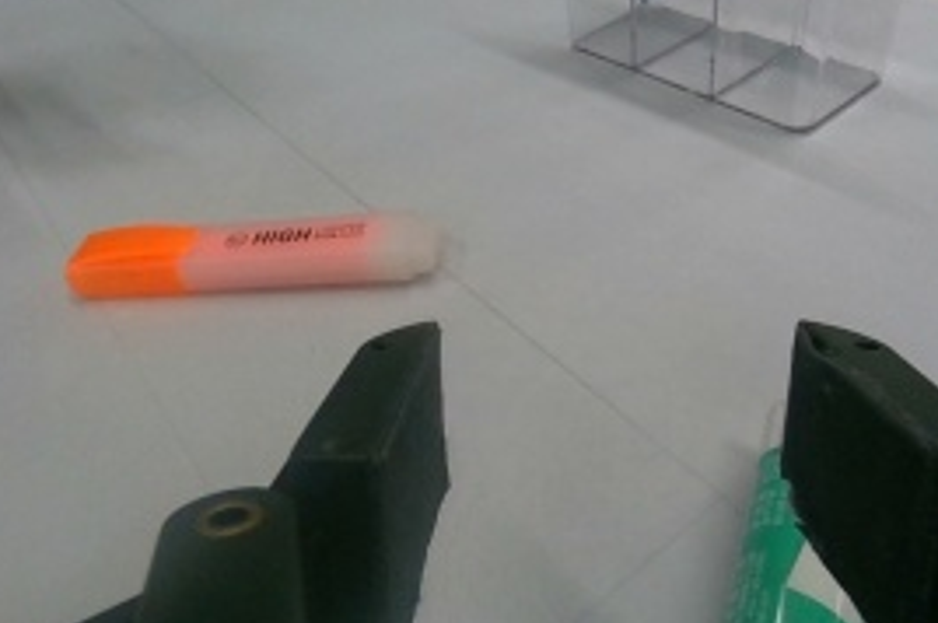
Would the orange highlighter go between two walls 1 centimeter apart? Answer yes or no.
No
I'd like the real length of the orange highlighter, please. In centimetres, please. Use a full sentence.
The real-world length of the orange highlighter comes to approximately 12 centimeters.
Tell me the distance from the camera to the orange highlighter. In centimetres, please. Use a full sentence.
The distance between the lens and the orange highlighter is 24 centimeters.
